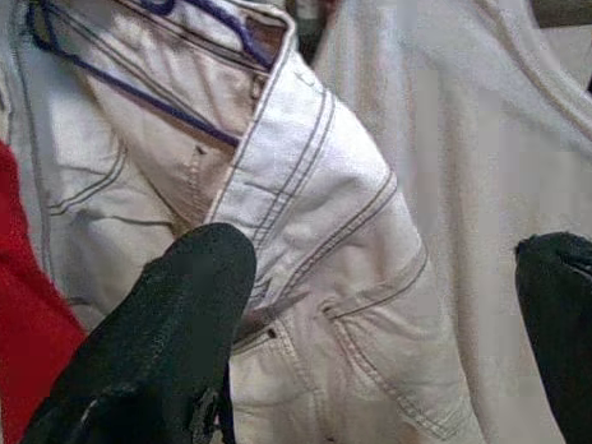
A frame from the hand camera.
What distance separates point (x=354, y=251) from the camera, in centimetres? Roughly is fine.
29 cm

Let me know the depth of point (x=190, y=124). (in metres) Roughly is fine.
0.33 m

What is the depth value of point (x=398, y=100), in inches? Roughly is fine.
14 in

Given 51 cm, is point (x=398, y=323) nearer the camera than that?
yes

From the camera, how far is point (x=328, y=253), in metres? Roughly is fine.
0.29 m

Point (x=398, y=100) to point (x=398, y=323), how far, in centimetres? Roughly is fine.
15 cm

